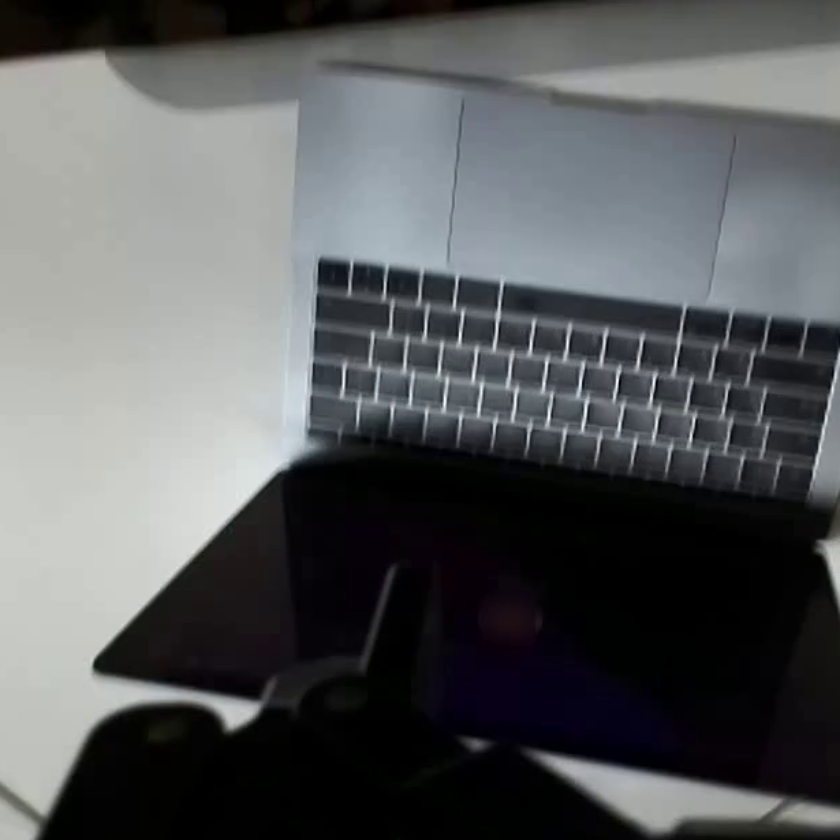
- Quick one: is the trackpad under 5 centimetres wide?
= No.
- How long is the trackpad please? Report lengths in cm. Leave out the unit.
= 13.4
